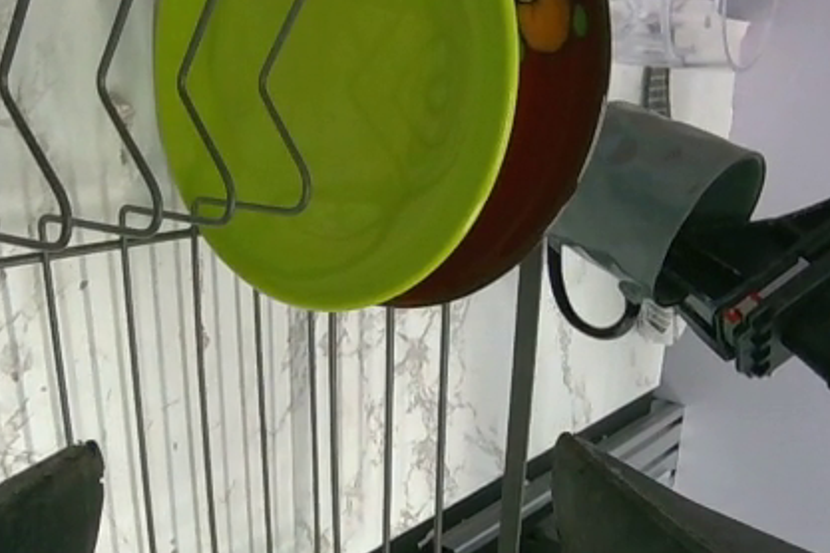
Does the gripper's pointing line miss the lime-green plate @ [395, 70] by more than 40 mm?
No.
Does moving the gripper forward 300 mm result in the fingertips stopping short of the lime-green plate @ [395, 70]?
No.
